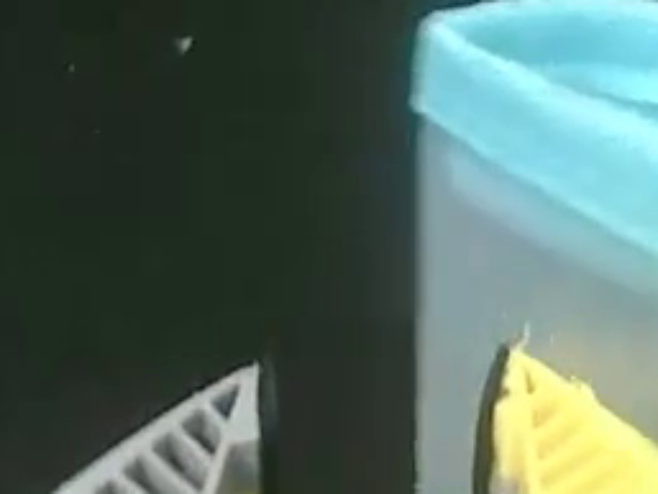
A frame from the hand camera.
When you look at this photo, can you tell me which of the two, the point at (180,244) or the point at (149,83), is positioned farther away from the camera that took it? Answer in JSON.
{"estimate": "point at (149,83)"}
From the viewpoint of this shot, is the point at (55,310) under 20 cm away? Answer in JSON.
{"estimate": false}
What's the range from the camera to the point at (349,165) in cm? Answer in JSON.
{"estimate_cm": 42.4}
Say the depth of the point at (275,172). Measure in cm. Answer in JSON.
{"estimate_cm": 42.1}
